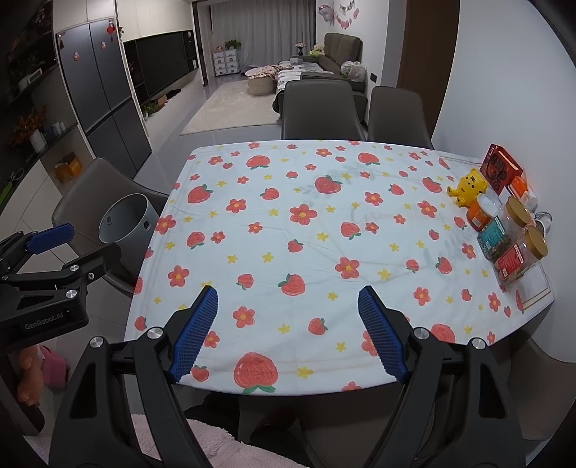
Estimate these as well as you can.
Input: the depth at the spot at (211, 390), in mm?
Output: Around 305 mm.
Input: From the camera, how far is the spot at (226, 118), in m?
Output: Around 2.637 m.
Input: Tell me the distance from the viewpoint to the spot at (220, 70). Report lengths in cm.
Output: Around 458.3 cm.
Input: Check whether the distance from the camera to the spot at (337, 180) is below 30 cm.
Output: No.
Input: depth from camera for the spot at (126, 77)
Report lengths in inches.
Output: Around 56.0 in.
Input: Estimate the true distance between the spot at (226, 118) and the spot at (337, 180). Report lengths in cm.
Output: Around 261.4 cm.
